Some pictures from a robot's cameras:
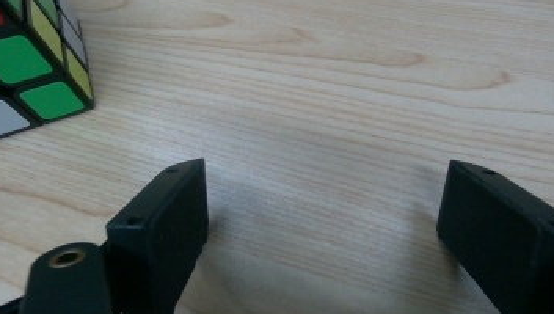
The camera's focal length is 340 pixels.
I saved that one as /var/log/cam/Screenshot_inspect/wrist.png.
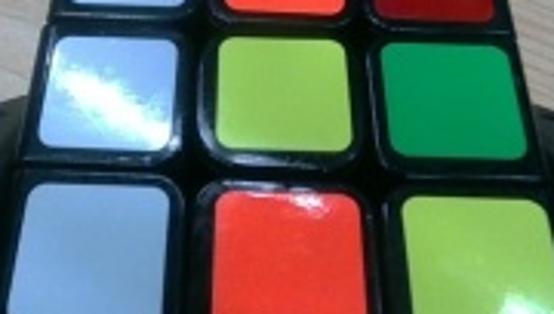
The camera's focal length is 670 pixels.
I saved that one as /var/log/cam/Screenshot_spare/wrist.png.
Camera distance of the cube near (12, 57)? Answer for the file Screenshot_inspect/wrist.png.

Approx. 4.0 in

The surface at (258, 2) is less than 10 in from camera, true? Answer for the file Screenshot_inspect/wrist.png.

Yep

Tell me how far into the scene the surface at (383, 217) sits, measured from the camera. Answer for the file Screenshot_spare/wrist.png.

Approx. 2.5 in

